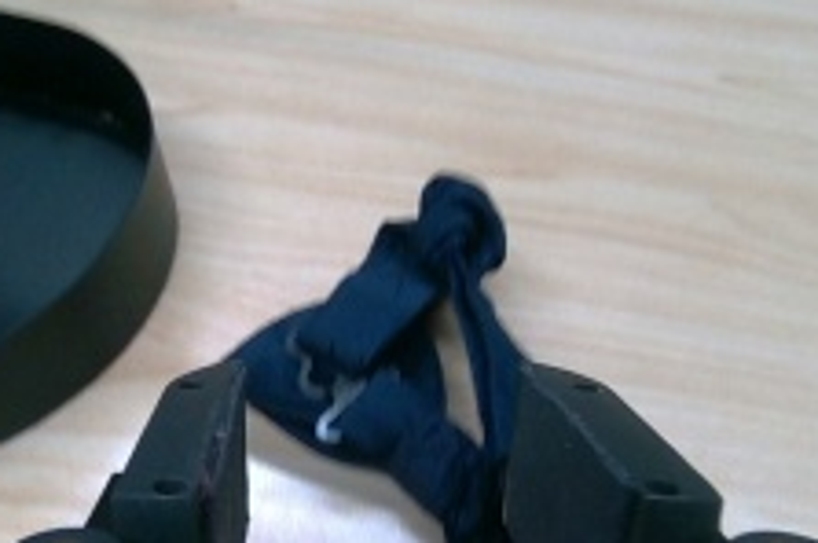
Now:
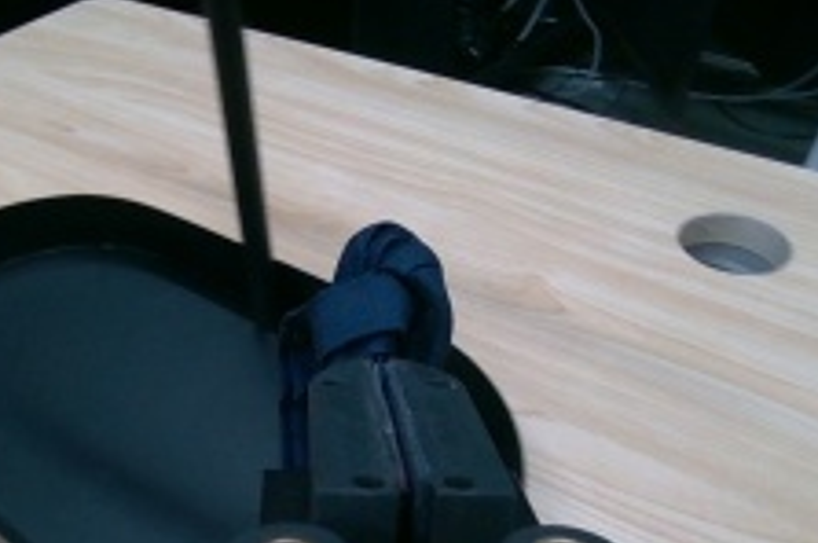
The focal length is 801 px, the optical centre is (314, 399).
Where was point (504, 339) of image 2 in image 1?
[171, 47]
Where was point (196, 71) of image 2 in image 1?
out of view
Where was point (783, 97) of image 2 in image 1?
out of view
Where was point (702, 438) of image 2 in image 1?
[385, 97]
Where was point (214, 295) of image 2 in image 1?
out of view
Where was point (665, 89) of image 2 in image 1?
out of view
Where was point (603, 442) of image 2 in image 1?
[279, 122]
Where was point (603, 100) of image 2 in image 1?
out of view
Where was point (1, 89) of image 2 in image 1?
out of view
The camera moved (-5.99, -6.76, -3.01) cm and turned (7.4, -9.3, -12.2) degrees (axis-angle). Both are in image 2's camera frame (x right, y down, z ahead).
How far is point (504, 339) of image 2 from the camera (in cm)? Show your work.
Match in image 1: (171, 47)
Lens distortion: small
Without the rotation = (171, 47) rotated by (-7.4, 9.3, 12.2) degrees = (368, 159)
Disparity in y = 159 - 339 = -180 px
Pixels from centre = 159 - 399 = -240 px
Depth = (focal length * move down - pixels from centre * move ahead) / disparity = (801 * (-6.76) - (-240) * (-3.01)) / (-180) = (-5414.76 - 722.4) / (-180) = -6137.16 / (-180) = 34.1 cm
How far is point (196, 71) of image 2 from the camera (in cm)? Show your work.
Match in image 1: out of view, so can't triangulate
Estimated depth ~ 54.6 cm
